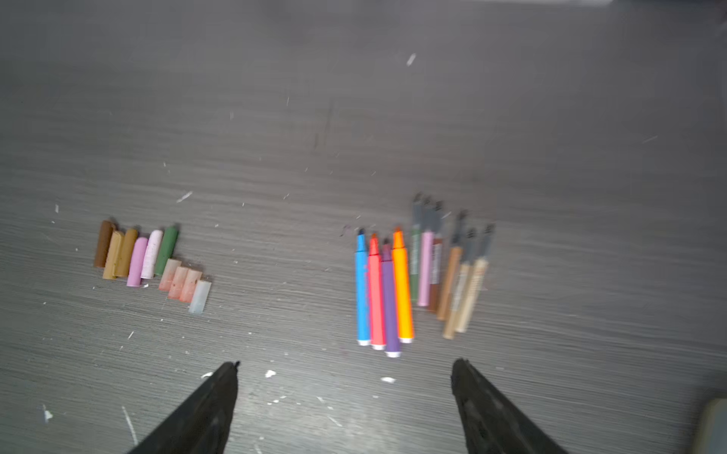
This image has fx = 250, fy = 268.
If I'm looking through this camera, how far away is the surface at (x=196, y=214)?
Its depth is about 0.341 metres.
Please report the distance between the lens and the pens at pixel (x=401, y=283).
The camera is 0.294 metres from the pens at pixel (x=401, y=283).
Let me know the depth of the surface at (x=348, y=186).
Around 0.332 metres.
